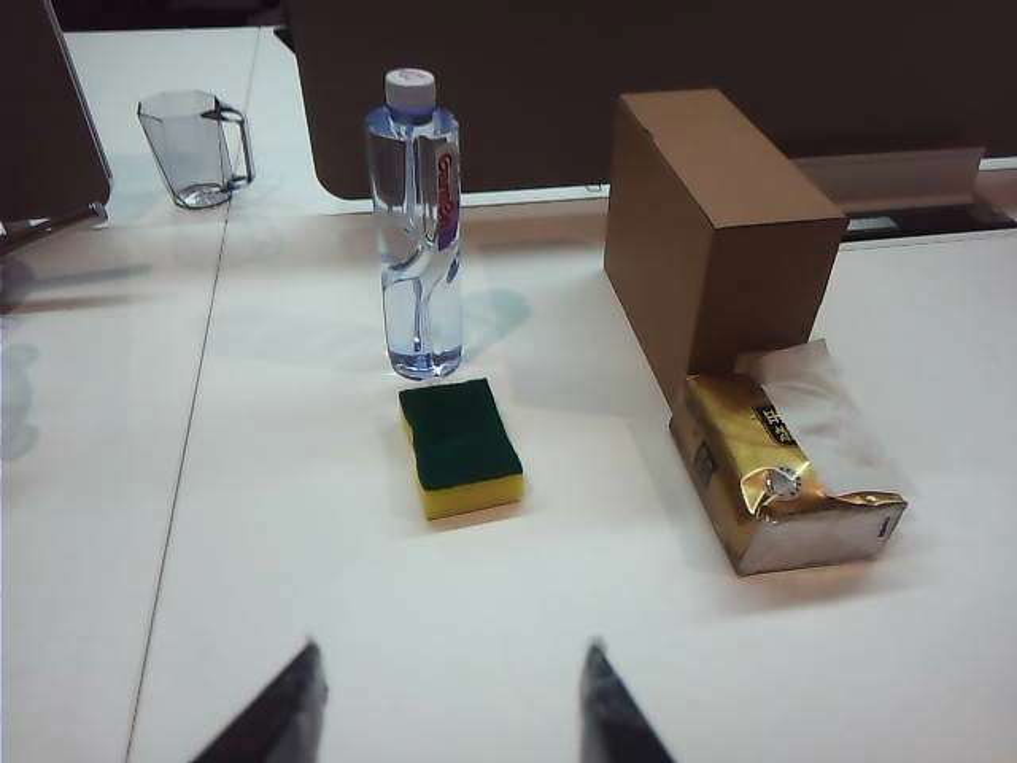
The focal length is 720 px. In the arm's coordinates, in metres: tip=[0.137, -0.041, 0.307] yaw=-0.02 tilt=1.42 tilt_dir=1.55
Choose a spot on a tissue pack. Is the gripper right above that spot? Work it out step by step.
Tissue pack: at (774, 517)
Going straight down, the gripper lands: below the image
Error right in the image ≈ 0.156 m
Error up in the image ≈ 0.244 m
Image right, in the arm's axes = (cos(yaw), sin(yaw)) = (cos(-0.02), sin(-0.02)) = (1.000, -0.020)
Image up, in the arm's axes = (-sin(yaw), cos(yaw)) = (0.020, 1.000)
Move = error right × image right + error up × image up = 0.156 × (1.000, -0.020) + 0.244 × (0.020, 1.000) = (0.161, 0.241) m
Target = tip + move = (0.137, -0.041) + (0.161, 0.241) = (0.298, 0.200) m
Distance to move = √(0.161² + 0.241²) = 0.290 m
Lined up (within 0.02 m)? 0.290 ≥ 0.02, so no
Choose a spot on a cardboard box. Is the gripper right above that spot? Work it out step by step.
Cardboard box: at (722, 237)
Going straight down, the gripper lands: below the image
Error right in the image ≈ 0.132 m
Error up in the image ≈ 0.372 m
Image right, in the arm's axes = (cos(yaw), sin(yaw)) = (cos(-0.02), sin(-0.02)) = (1.000, -0.020)
Image up, in the arm's axes = (-sin(yaw), cos(yaw)) = (0.020, 1.000)
Move = error right × image right + error up × image up = 0.132 × (1.000, -0.020) + 0.372 × (0.020, 1.000) = (0.139, 0.369) m
Target = tip + move = (0.137, -0.041) + (0.139, 0.369) = (0.276, 0.328) m
Distance to move = √(0.139² + 0.369²) = 0.394 m
Lined up (within 0.02 m)? 0.394 ≥ 0.02, so no
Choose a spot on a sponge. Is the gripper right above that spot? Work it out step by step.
Sponge: at (467, 461)
Going straight down, the gripper lands: below the image
Error right in the image ≈ -0.033 m
Error up in the image ≈ 0.305 m
Image right, in the arm's axes = (cos(yaw), sin(yaw)) = (cos(-0.02), sin(-0.02)) = (1.000, -0.020)
Image up, in the arm's axes = (-sin(yaw), cos(yaw)) = (0.020, 1.000)
Move = error right × image right + error up × image up = -0.033 × (1.000, -0.020) + 0.305 × (0.020, 1.000) = (-0.027, 0.306) m
Target = tip + move = (0.137, -0.041) + (-0.027, 0.306) = (0.110, 0.265) m
Distance to move = √((-0.027)² + 0.306²) = 0.307 m
Lined up (within 0.02 m)? 0.307 ≥ 0.02, so no
